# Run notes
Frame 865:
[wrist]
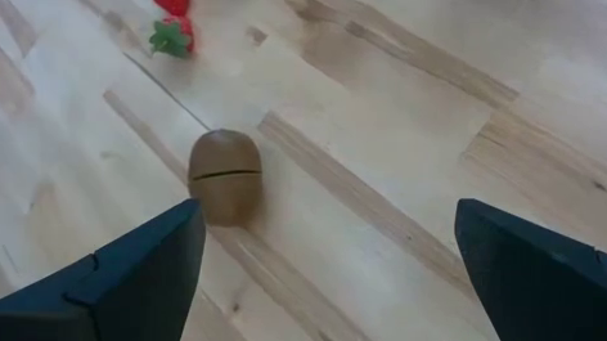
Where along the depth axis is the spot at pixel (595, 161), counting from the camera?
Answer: Roughly 227 millimeters.
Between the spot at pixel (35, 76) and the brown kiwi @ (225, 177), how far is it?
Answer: Roughly 294 millimeters.
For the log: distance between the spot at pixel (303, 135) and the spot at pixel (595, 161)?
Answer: Roughly 176 millimeters.
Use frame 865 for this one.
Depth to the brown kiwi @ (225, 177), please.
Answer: Roughly 264 millimeters.
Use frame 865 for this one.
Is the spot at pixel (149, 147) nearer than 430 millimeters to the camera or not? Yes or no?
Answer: Yes.
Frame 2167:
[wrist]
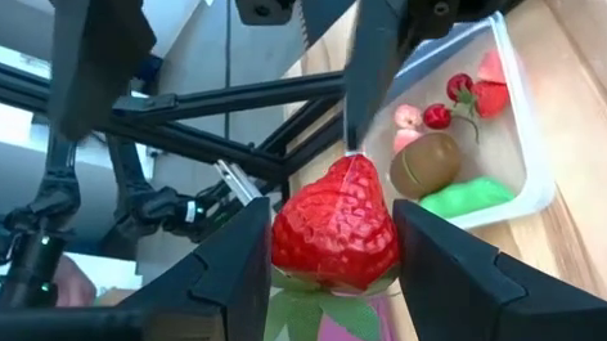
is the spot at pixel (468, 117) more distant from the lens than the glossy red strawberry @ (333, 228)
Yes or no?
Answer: Yes.
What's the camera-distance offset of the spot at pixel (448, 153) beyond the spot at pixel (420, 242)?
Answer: Roughly 264 millimeters.
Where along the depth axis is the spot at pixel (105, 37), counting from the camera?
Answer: Roughly 128 millimeters.
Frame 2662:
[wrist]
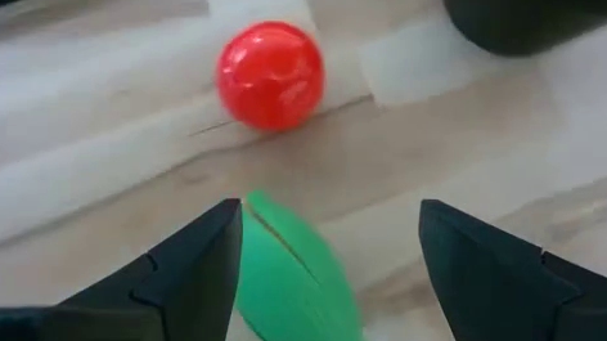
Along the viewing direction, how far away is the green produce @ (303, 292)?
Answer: Roughly 175 millimeters.
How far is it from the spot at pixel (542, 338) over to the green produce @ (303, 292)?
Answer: Roughly 118 millimeters.
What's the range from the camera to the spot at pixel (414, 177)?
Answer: Roughly 223 millimeters.
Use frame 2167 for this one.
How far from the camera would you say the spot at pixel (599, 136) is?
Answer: Roughly 288 millimeters.
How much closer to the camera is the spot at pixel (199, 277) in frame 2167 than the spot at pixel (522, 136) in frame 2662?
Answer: 160 millimeters.
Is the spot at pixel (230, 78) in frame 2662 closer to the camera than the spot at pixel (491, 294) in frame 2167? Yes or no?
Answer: No.
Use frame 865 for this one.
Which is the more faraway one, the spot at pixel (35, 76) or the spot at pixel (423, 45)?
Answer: The spot at pixel (35, 76).
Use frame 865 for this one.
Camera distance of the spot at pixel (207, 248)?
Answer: Roughly 308 millimeters.
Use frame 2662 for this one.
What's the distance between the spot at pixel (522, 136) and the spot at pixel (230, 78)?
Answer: Roughly 159 millimeters.
